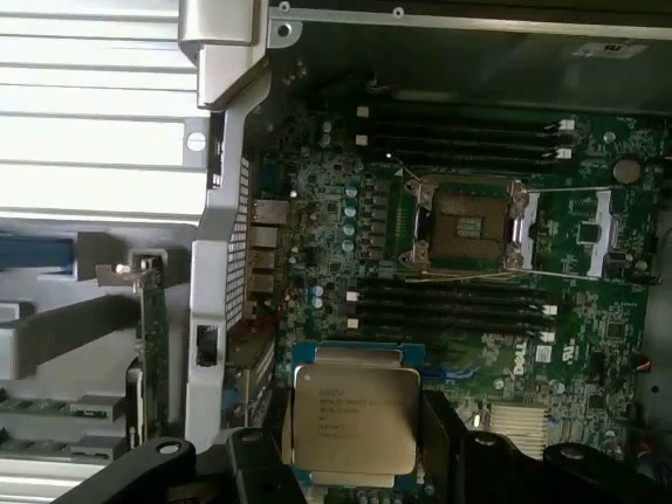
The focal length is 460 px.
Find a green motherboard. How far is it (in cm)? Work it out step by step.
Position in the image: (535, 325)
Endpoints: (274, 257), (646, 288)
Size in the image = √((646 - 274)² + (288 - 257)²) = 373 px
Physical size ≈ 29.2 cm
Distance from the camera = focal length × physical size / size in the image = 460 × 29.2 / 373 = 36.0 cm
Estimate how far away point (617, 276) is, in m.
0.356
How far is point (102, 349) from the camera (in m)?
0.387
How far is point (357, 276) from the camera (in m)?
0.362
